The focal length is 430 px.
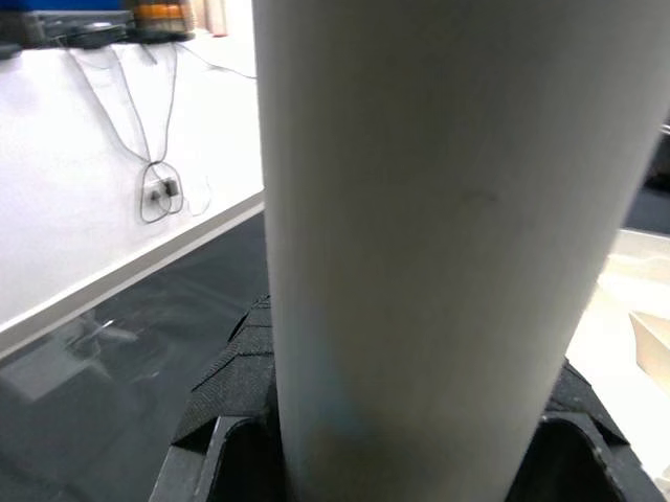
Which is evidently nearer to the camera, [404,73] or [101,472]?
[404,73]

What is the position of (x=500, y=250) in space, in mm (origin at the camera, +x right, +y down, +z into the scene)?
(18, 1, 47)

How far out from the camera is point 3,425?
1.026 feet

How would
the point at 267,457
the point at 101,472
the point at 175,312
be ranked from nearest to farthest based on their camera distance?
1. the point at 267,457
2. the point at 101,472
3. the point at 175,312

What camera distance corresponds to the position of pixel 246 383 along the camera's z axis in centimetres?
6.5

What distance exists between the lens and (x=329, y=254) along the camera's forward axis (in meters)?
0.05

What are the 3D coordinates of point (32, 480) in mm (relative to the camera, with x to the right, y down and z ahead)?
(-199, 154, 278)

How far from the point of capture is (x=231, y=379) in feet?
0.22

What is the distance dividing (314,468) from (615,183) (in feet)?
0.17

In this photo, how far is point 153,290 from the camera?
1.500 feet

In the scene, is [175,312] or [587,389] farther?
[175,312]

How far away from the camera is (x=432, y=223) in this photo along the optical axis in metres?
0.04

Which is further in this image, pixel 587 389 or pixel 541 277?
pixel 587 389

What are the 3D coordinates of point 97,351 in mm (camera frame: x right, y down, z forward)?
(-213, 95, 377)

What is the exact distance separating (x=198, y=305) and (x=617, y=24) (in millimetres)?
438

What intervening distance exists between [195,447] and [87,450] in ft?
1.00

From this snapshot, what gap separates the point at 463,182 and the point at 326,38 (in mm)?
20

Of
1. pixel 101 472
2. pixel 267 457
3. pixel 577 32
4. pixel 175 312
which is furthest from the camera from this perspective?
pixel 175 312

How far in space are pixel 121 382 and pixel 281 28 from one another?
0.38m

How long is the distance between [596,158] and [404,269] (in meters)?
0.02

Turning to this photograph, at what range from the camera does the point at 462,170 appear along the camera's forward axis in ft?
0.14

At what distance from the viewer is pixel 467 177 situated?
4.3 cm

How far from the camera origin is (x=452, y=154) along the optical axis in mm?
42
